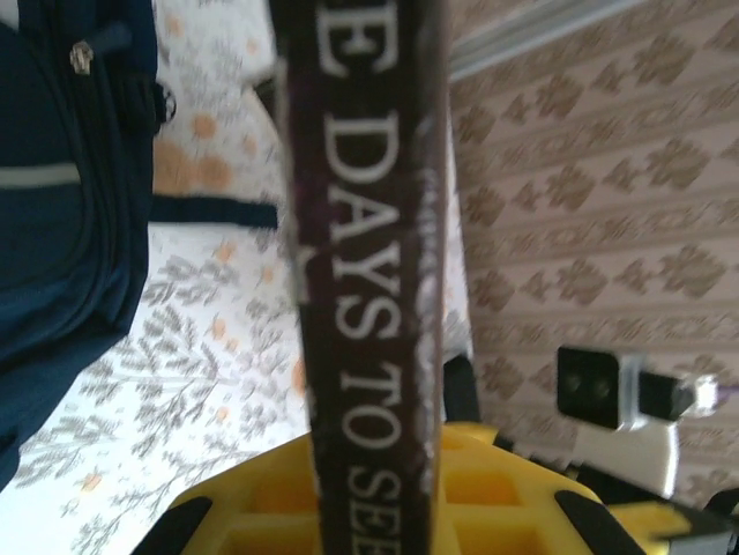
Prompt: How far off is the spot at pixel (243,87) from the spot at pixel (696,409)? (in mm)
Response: Roughly 412 mm.

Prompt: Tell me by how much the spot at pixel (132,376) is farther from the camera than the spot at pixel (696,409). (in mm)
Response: 84 mm more distance.

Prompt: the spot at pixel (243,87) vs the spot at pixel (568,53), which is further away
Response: the spot at pixel (568,53)

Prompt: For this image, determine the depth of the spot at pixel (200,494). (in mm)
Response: Roughly 64 mm.

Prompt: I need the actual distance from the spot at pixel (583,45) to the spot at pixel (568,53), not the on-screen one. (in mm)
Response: It's about 22 mm.

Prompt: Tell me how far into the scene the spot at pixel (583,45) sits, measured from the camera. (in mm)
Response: I'd say 650 mm.

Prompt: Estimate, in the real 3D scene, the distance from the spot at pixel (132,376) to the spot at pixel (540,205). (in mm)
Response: Roughly 592 mm in a straight line.

